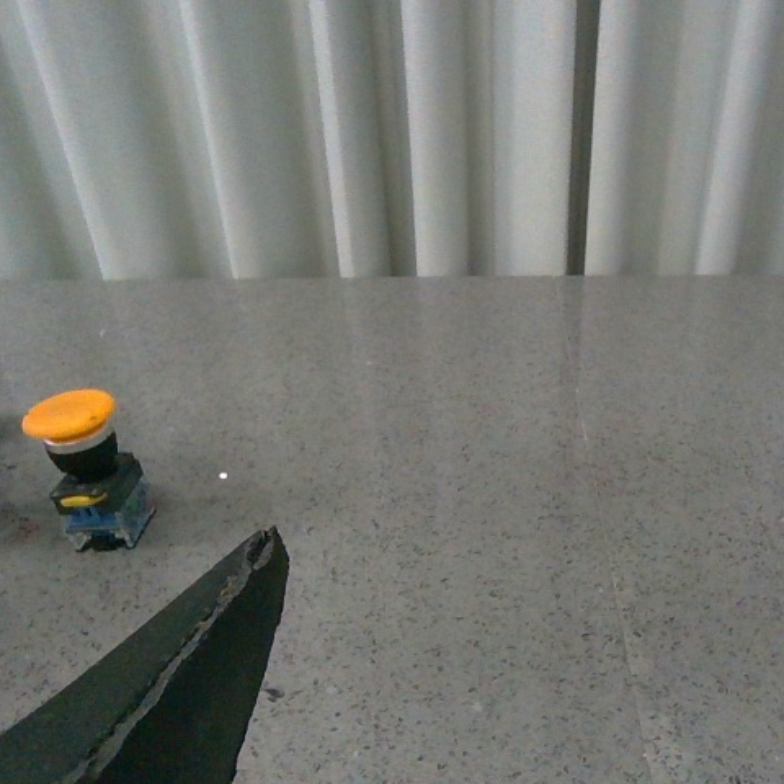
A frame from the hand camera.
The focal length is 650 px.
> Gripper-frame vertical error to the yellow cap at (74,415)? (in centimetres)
8.8 down
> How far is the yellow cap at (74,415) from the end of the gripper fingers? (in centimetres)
28.1
